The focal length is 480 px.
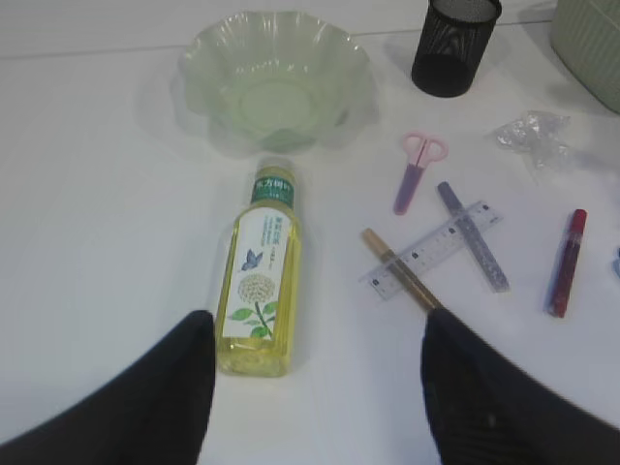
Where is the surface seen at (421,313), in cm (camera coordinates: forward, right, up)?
(43.4, 10.1, -8.7)

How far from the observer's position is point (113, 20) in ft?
2.171

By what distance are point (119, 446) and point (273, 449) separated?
332mm

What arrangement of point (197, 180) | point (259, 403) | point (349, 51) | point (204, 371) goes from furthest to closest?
point (349, 51) → point (197, 180) → point (259, 403) → point (204, 371)

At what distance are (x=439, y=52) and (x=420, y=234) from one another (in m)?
0.231

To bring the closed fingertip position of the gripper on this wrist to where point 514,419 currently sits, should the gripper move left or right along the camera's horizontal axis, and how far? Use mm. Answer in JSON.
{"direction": "right", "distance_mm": 29}

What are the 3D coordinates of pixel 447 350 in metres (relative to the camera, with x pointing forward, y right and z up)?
(0.100, 0.028, -0.028)

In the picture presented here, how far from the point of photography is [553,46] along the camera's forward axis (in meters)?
0.674

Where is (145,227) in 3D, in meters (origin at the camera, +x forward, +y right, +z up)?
(0.474, -0.163, -0.010)

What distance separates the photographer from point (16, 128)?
21.30 inches

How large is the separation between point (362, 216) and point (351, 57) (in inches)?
8.18

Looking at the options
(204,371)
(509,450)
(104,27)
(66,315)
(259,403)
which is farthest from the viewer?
(104,27)

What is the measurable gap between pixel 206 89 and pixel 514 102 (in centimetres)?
38.3

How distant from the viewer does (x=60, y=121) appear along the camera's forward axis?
55.0 cm

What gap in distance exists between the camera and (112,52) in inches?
24.53

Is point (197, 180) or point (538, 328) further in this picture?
point (197, 180)

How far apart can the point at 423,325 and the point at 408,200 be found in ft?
0.452

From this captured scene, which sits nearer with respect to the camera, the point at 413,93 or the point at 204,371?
the point at 204,371

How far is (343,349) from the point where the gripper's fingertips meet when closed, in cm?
30.3

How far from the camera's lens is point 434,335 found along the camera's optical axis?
10.8cm

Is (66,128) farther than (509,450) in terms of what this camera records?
Yes

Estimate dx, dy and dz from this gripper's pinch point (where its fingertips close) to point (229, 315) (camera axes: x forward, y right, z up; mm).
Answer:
(240, -64, -43)

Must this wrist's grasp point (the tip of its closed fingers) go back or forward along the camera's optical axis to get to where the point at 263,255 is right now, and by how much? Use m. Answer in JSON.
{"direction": "forward", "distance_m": 0.269}

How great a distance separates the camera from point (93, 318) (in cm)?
41.8

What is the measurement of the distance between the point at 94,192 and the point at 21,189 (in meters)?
0.073

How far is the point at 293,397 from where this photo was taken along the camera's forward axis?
1.269ft

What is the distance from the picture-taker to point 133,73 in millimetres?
603
